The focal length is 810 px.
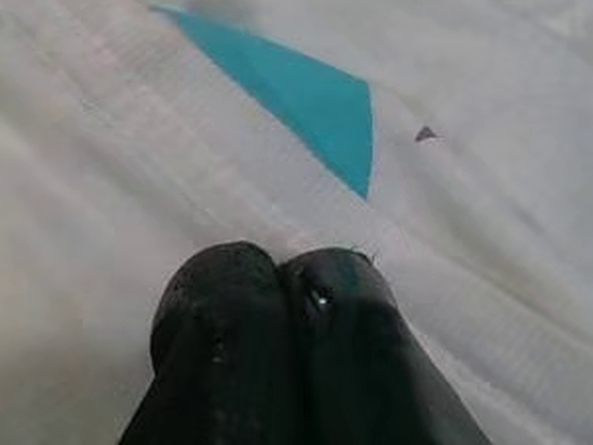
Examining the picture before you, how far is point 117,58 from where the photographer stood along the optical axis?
113mm

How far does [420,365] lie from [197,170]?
4.6 cm

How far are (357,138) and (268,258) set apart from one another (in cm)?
2.5

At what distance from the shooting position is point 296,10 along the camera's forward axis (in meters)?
0.13

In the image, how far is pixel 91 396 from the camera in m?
0.10

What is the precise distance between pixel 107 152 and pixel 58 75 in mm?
15

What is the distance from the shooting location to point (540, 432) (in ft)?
0.31

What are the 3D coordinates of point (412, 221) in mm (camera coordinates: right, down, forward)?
(15, 0, 110)

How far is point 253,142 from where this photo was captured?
10.9 centimetres

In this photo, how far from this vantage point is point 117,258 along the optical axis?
0.357 ft

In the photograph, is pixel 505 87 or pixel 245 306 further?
pixel 505 87

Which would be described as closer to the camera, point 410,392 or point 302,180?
point 410,392

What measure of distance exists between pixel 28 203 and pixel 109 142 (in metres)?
0.01

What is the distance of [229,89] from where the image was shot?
0.11 metres

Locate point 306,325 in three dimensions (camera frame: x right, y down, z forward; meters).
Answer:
(0.001, 0.011, 0.081)

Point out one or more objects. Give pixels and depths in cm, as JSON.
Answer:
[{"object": "teal tag", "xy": [298, 97], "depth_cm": 11.4}]

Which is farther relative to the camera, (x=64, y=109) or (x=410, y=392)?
(x=64, y=109)

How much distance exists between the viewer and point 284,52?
118mm
